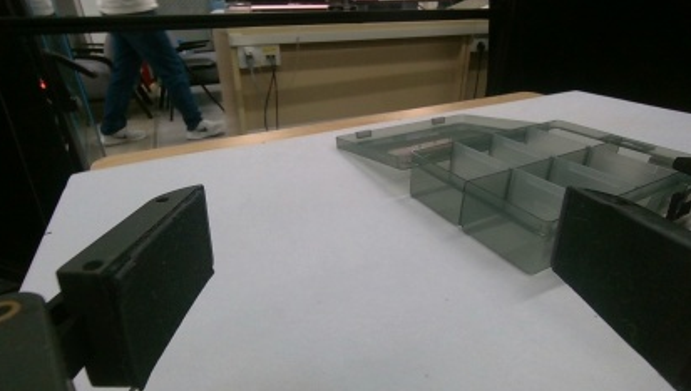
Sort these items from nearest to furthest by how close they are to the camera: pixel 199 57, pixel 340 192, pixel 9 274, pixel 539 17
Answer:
pixel 340 192, pixel 539 17, pixel 9 274, pixel 199 57

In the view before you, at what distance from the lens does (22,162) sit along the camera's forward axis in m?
1.034

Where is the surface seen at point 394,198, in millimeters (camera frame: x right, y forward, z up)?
(43, 323, -2)

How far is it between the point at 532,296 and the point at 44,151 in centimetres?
139.6

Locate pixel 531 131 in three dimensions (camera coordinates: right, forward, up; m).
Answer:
(0.185, 0.360, 0.064)

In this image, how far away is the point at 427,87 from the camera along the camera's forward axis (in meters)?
1.808

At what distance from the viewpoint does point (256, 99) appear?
154.6cm

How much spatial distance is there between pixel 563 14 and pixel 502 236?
92.4 cm

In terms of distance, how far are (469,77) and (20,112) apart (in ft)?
5.925

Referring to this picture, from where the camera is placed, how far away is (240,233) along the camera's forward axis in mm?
275

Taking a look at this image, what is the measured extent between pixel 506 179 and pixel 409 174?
107 millimetres

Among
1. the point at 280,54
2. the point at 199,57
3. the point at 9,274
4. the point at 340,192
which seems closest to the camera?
the point at 340,192

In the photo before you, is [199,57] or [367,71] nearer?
[367,71]

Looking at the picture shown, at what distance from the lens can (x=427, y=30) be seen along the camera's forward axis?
166.8 centimetres

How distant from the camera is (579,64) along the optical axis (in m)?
0.898

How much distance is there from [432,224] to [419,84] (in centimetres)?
162.9

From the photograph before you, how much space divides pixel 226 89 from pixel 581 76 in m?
1.346

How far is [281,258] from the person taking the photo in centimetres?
24.7

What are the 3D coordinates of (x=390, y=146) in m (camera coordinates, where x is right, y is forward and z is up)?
(0.053, 0.429, 0.058)

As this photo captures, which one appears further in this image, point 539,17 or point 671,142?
point 539,17

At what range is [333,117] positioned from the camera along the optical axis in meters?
1.692

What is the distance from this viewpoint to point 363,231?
276mm
